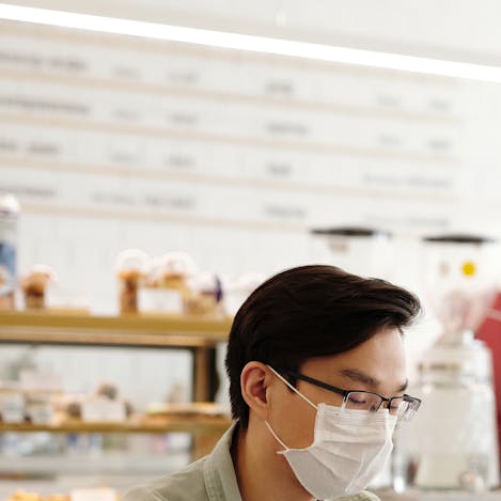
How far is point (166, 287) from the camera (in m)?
3.395
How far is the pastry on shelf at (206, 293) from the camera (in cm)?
341.6
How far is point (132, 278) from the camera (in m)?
3.408
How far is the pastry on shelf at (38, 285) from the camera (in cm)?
325.2
